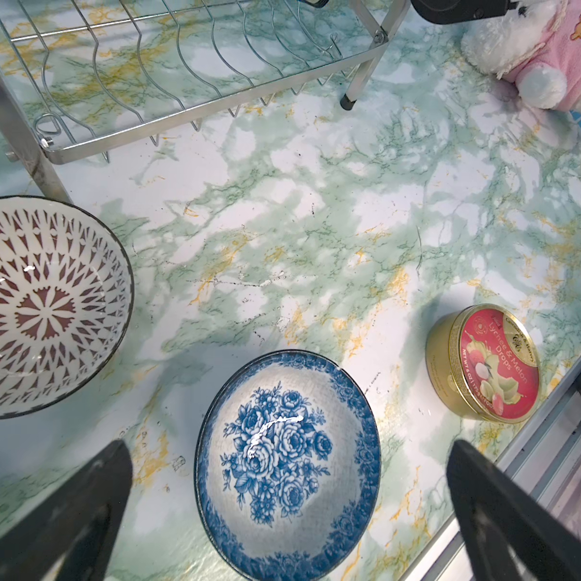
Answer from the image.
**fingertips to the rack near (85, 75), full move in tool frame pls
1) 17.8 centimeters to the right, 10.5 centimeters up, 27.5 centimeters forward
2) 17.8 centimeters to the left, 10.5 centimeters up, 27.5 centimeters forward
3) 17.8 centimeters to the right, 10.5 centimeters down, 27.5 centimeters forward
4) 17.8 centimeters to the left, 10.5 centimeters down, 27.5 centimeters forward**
2

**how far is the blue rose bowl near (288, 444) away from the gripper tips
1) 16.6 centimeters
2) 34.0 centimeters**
1

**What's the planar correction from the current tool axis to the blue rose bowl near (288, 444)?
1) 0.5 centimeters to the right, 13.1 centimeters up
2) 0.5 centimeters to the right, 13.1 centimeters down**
2

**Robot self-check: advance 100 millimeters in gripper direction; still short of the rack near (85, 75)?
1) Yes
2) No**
1

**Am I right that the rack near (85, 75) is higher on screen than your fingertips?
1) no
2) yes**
2

